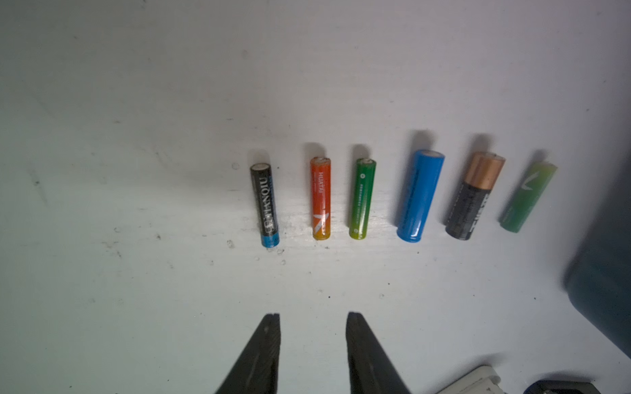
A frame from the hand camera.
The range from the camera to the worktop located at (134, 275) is 132 mm.
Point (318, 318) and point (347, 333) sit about 81 mm from each other.
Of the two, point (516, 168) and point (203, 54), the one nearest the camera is point (203, 54).
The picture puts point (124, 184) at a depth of 109 mm.
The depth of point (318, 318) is 170 mm.
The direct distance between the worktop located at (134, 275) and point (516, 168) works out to 232 mm.
